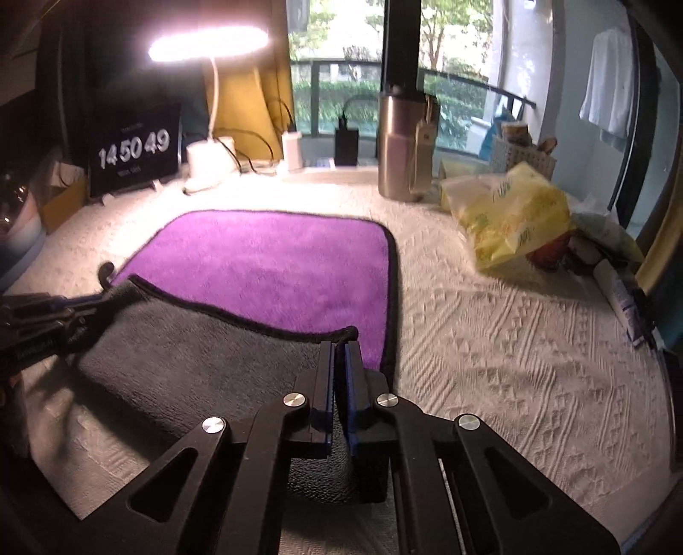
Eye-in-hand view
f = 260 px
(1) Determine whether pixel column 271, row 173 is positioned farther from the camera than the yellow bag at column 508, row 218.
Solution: yep
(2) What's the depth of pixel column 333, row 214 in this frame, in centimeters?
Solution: Its depth is about 32.5 cm.
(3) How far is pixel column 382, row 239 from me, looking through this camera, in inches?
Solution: It's 10.8 in away.
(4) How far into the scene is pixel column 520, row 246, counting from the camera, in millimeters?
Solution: It's roughly 204 mm from the lens.
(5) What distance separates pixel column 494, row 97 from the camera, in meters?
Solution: 1.469 m from the camera.
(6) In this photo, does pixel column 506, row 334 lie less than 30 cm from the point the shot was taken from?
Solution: yep
